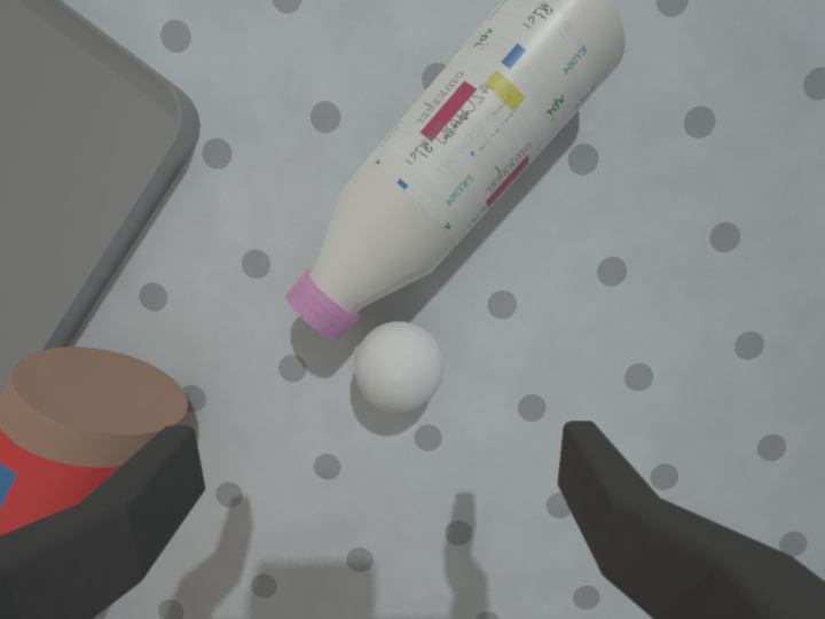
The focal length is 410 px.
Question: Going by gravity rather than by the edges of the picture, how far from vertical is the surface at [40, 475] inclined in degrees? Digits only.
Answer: 74

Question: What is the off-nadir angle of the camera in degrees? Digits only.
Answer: 7

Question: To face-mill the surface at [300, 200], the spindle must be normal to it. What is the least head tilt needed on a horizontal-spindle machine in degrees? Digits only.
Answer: 90

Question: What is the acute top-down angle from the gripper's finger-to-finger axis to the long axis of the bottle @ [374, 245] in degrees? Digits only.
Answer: 47

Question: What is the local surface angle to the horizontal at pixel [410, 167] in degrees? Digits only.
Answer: 15

